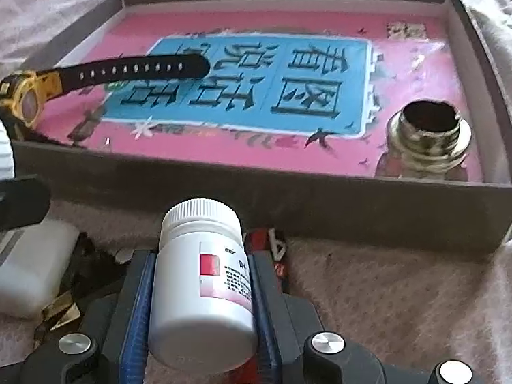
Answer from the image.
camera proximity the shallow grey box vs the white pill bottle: The white pill bottle
